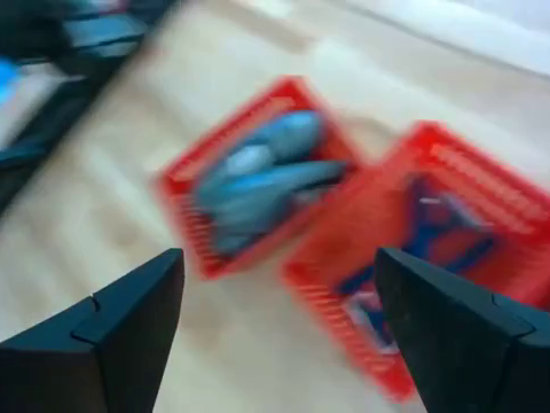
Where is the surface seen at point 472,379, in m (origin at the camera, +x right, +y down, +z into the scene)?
(0.036, 0.032, 0.071)

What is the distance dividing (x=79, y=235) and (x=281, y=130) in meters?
0.27

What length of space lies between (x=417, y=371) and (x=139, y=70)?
473 mm

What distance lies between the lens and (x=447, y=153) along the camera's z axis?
267mm

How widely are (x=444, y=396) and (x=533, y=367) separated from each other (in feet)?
0.09

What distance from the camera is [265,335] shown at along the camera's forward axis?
31.2 cm

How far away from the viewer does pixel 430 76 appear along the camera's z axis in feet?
1.10

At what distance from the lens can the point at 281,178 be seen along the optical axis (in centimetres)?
27.4

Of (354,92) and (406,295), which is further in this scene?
(354,92)

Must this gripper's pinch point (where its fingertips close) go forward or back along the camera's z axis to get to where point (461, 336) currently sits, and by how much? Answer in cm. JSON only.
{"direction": "back", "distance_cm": 3.7}

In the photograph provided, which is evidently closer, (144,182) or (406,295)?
(406,295)

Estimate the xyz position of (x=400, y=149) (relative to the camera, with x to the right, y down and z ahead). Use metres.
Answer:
(0.088, -0.040, 0.270)

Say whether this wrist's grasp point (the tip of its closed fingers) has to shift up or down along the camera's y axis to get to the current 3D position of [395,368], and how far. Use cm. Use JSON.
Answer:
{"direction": "down", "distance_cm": 8.8}

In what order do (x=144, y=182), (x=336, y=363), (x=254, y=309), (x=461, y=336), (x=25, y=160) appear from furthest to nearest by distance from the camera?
(x=25, y=160) > (x=144, y=182) > (x=254, y=309) > (x=336, y=363) > (x=461, y=336)

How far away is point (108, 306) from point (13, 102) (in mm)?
564

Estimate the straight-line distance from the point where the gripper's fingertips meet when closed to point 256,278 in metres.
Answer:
0.23

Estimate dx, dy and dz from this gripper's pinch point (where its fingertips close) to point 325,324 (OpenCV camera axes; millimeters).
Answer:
(29, 58, 136)

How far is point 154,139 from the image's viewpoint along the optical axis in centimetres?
41.7

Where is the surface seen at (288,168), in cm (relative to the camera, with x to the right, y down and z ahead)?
(1.0, -2.9, 28.2)

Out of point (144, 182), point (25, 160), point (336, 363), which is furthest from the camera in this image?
point (25, 160)

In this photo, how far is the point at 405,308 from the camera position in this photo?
9.3 cm

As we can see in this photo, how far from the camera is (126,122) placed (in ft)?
1.44

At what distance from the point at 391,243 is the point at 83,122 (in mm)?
402

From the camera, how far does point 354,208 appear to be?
28.3 cm

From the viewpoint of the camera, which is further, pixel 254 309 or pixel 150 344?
pixel 254 309

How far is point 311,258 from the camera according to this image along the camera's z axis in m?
0.29

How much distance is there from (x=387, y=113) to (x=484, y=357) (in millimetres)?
298
